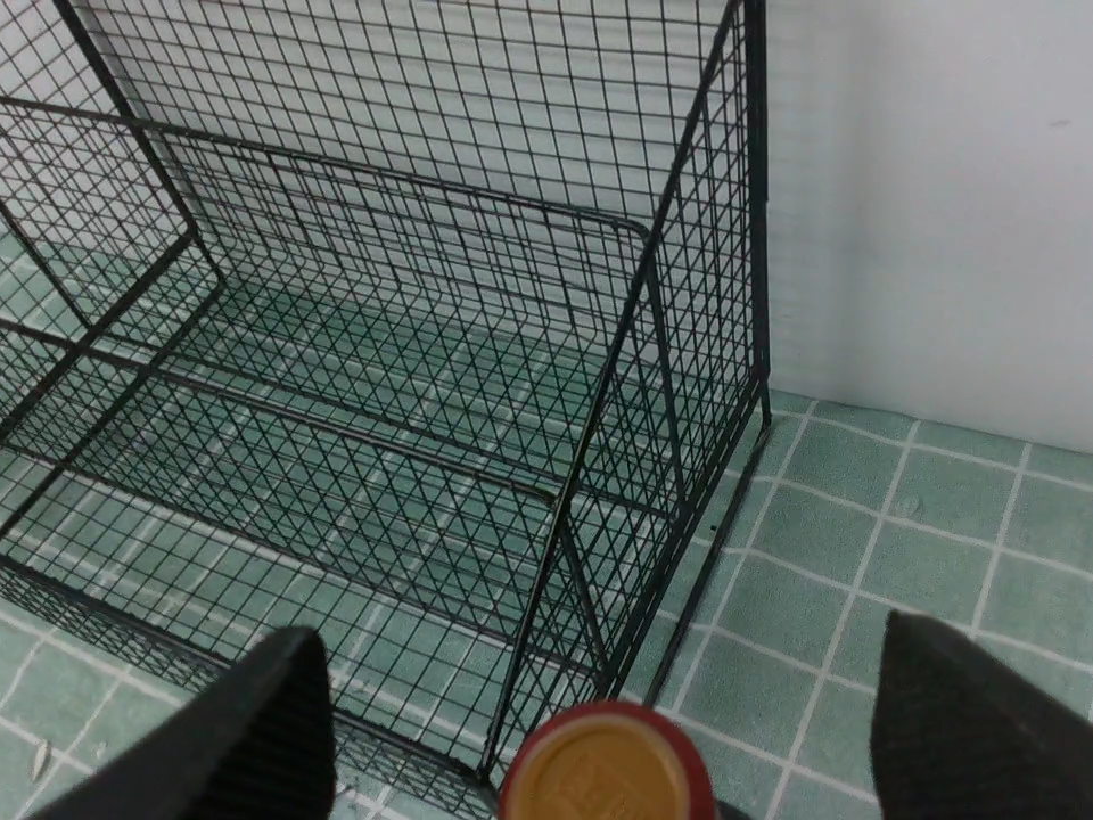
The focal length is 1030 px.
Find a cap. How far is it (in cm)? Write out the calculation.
Position in the image: (597, 768)
Opposite edges: (514, 760), (701, 760)
Apparent size = 701 − 514 = 187 px
Actual size ≈ 3.0 cm
Depth = focal length × actual size / apparent size = 1030 × 3.0 / 187 = 16.5 cm
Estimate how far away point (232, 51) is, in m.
0.492
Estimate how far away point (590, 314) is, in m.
0.544
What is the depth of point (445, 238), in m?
0.542
